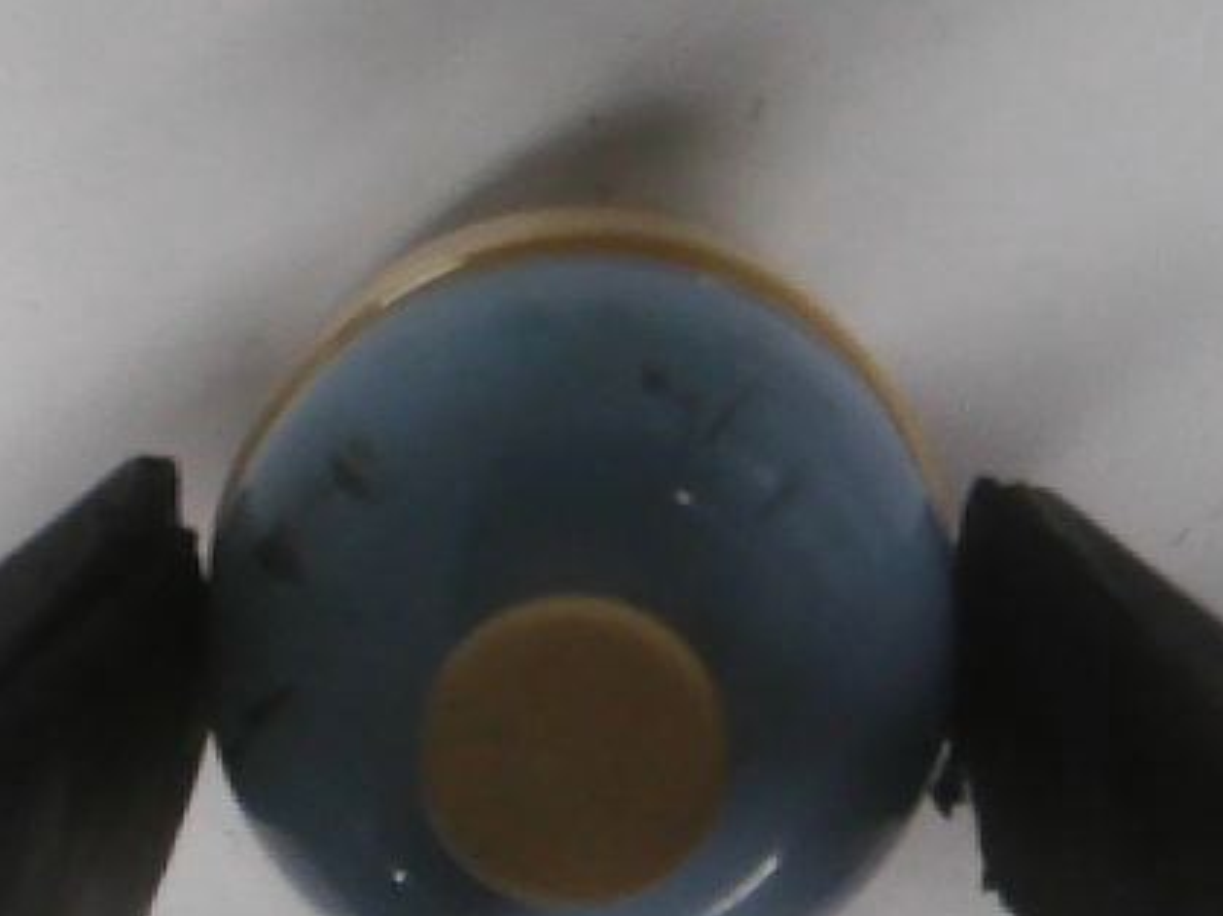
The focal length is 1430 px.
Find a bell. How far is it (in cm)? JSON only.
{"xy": [582, 611], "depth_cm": 9.1}
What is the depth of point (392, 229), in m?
0.157
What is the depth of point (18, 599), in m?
0.090
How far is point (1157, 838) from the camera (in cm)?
8.7
